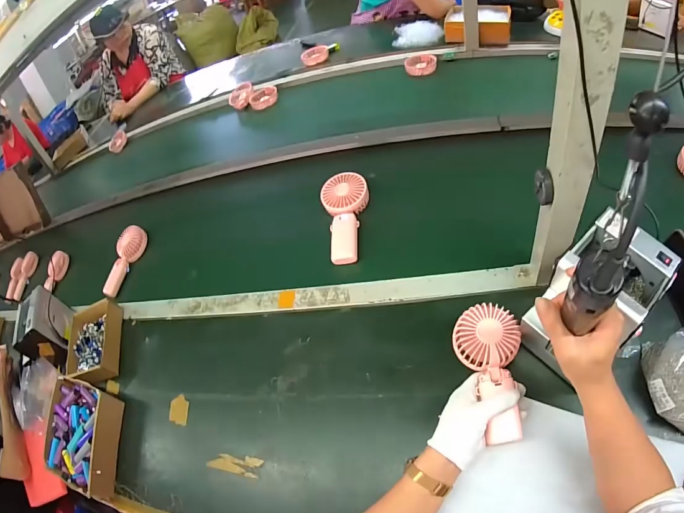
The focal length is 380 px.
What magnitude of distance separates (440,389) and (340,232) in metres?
0.315

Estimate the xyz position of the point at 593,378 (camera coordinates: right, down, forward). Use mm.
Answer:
(231, 119, 290)

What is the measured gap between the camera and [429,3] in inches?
44.08

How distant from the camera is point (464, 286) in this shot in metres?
0.551

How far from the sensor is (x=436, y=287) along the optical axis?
562 mm

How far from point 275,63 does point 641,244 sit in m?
1.256

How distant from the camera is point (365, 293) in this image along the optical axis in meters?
0.598

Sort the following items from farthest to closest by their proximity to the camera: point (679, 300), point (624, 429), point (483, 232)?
point (483, 232), point (679, 300), point (624, 429)

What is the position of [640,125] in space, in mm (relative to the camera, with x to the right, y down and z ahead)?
(136, -64, 131)

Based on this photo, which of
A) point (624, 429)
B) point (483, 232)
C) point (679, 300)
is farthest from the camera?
point (483, 232)

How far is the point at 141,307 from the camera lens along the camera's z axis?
726 millimetres

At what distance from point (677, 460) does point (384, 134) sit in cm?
81.6

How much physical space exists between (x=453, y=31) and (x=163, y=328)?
1076 mm

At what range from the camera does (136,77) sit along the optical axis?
157.1 centimetres

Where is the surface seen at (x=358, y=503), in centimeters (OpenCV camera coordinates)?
(0.3, 31.9, 42.4)

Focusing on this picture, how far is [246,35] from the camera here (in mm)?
2938

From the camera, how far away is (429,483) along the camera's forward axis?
365 mm

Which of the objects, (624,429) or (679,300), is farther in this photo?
(679,300)

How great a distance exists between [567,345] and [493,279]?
0.259m

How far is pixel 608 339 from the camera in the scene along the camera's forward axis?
0.273 m

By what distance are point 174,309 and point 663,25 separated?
162.3 centimetres
